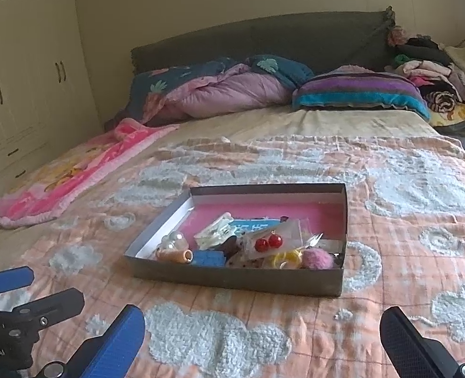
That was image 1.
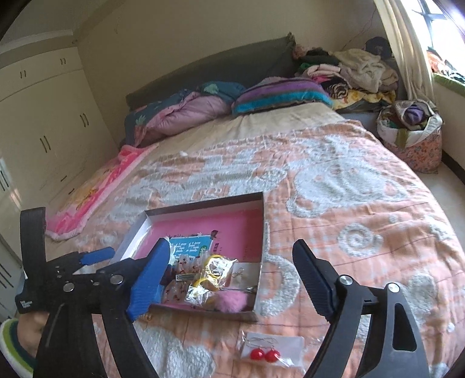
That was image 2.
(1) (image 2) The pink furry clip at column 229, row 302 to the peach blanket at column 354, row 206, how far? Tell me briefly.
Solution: Best guess: 26 cm.
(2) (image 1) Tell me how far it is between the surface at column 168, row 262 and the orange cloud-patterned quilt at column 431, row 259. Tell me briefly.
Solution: Roughly 35 cm.
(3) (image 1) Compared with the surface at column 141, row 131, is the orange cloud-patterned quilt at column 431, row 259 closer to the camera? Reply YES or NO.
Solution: YES
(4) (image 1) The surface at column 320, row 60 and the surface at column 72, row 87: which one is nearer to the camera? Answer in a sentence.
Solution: The closer one is the surface at column 320, row 60.
